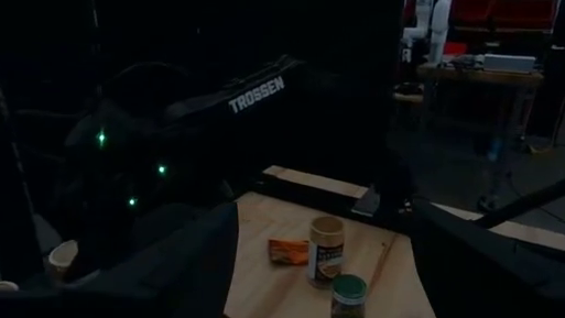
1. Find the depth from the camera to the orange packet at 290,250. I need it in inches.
27.2
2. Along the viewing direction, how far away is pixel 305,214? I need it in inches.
33.2
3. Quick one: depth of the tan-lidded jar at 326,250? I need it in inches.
22.7
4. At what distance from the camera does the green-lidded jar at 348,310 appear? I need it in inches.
17.7
